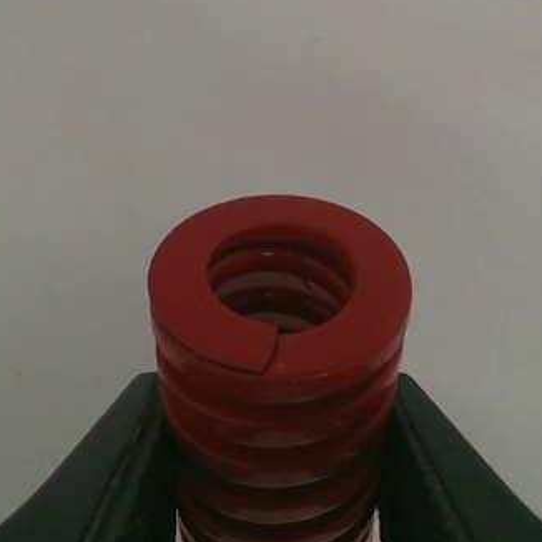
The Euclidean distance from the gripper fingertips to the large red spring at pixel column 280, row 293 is 19 millimetres.
